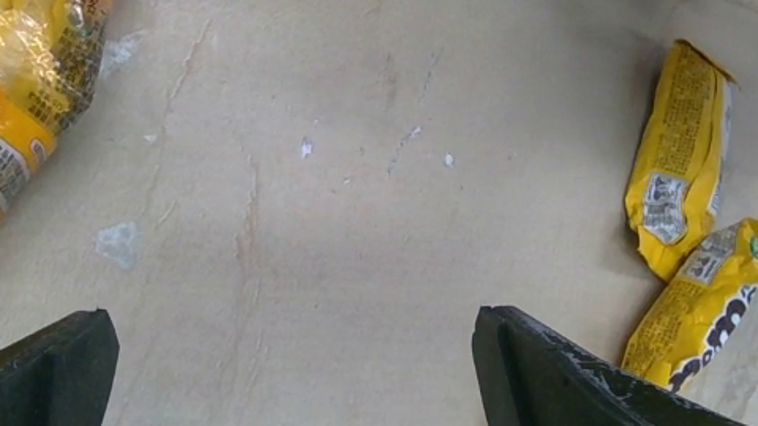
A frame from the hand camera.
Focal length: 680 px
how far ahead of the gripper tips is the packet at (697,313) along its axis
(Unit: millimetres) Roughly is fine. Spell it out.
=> one hundred millimetres
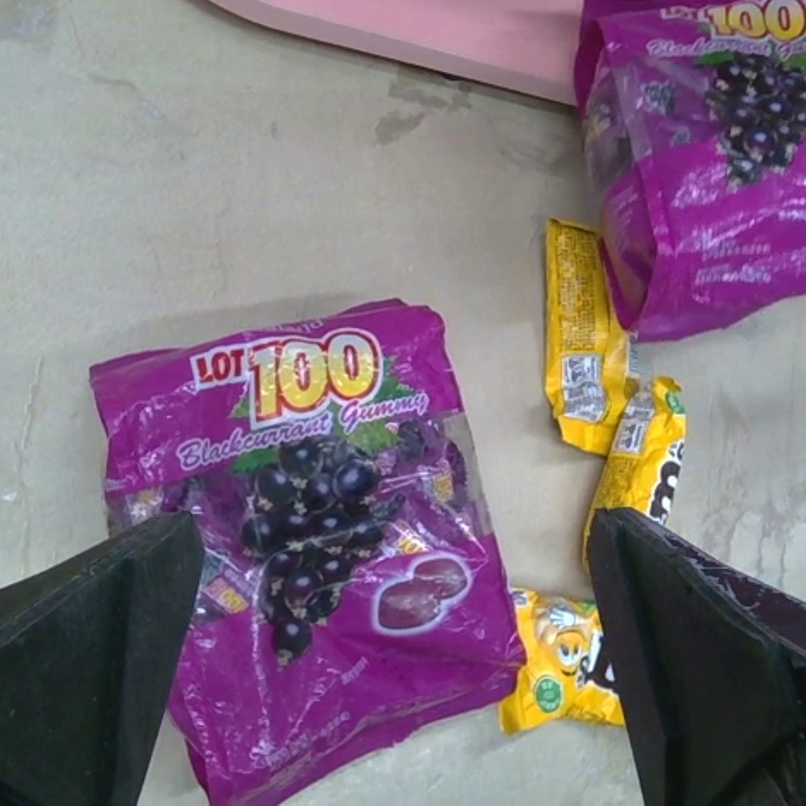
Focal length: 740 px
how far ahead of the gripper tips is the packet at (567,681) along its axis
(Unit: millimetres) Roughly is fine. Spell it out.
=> forty-seven millimetres
